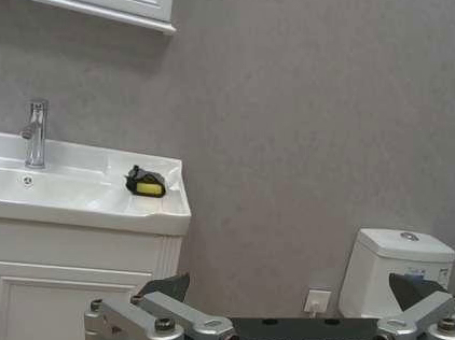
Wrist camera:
what is distance of the white washbasin to the camera
Answer in inches.
approximately 33.0 in
what is distance of the black towel to the camera
Answer in inches.
approximately 43.8 in
Please work out how wide the black towel is. Answer in inches.
approximately 2.9 in
Tell me the distance between the black towel and the white washbasin. Answer in inches.
approximately 11.2 in
How long is the black towel in reality? Answer in inches.
approximately 4.6 in
